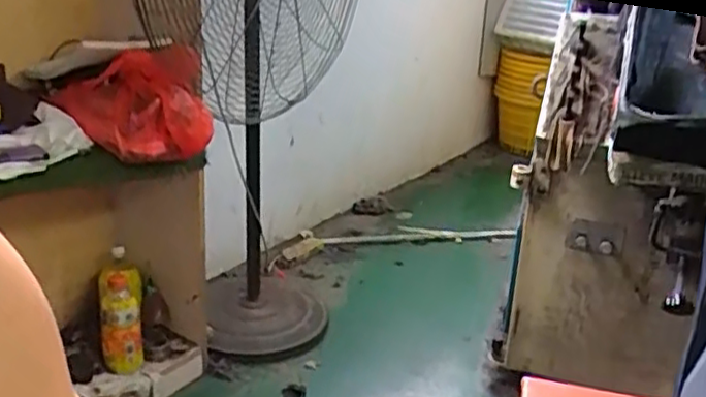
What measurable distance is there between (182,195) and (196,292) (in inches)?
10.34

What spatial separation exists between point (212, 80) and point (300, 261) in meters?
1.004

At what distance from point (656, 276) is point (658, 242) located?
0.083 m

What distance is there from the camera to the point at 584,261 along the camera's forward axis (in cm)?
161.8

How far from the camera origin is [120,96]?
4.641ft

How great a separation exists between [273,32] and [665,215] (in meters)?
0.950

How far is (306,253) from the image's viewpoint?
2.497 m

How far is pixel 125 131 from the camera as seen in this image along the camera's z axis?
134.7 cm

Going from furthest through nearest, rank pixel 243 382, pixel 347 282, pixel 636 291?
pixel 347 282 → pixel 243 382 → pixel 636 291

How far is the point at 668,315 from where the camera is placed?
1536 millimetres

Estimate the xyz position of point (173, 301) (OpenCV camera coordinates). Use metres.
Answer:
(-0.438, 0.251, 1.743)

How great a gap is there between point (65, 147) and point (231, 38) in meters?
0.428

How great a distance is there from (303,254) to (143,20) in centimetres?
126.6

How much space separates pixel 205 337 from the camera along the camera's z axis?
1782 millimetres

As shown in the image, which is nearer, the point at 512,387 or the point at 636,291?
the point at 636,291

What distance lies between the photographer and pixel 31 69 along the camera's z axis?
1518 millimetres

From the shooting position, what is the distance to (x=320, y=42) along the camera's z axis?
190.6 centimetres

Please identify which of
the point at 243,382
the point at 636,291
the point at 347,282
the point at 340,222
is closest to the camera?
the point at 636,291

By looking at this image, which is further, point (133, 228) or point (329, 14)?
point (329, 14)

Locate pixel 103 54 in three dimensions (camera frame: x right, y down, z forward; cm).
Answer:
(-50.7, -29.3, 145.1)

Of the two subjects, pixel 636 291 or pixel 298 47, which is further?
pixel 298 47

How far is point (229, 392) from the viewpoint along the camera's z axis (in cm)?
169.7

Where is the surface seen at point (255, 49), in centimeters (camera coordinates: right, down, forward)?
(-23.4, -35.8, 171.0)
